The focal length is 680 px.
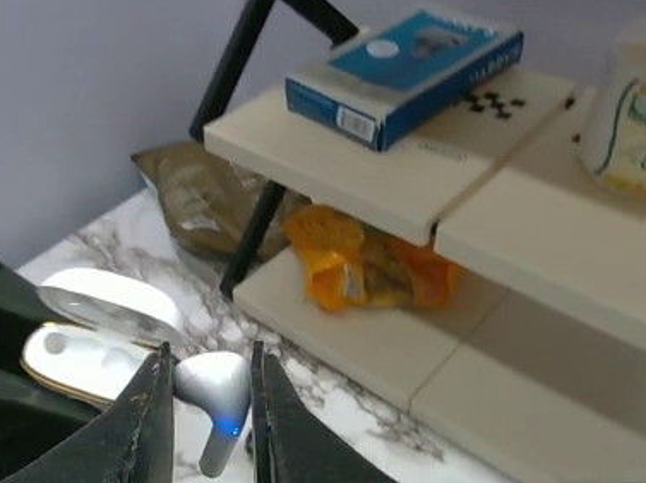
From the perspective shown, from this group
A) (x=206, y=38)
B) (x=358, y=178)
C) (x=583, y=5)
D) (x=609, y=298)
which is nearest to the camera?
(x=609, y=298)

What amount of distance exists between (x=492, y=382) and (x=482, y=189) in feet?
0.68

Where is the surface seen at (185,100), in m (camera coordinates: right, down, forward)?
(-0.201, -0.206, 0.981)

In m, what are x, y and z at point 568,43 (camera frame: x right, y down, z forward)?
(0.243, -0.197, 0.715)

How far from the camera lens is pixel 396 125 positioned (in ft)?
1.84

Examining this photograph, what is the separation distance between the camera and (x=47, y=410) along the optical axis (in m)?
0.21

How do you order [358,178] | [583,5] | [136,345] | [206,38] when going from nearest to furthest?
[136,345] < [358,178] < [583,5] < [206,38]

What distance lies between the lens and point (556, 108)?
603 mm

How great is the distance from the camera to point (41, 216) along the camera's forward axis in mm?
862

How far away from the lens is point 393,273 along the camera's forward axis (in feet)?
2.26

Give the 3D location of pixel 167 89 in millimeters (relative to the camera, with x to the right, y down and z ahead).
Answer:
(-222, -215, 948)

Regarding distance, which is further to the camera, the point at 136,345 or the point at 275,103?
the point at 275,103

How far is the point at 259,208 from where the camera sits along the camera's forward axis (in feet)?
2.46

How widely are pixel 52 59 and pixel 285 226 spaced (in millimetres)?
350

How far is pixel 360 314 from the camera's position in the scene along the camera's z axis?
0.70 metres

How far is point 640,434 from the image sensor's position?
0.59 meters

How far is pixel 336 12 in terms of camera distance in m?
0.68

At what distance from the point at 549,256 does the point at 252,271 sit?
391 mm

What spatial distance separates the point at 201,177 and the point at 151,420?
2.558 feet

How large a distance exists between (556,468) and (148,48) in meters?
0.70

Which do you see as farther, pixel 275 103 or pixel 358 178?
pixel 275 103

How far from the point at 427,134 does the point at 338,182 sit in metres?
0.10

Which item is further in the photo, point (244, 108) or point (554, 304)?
point (244, 108)
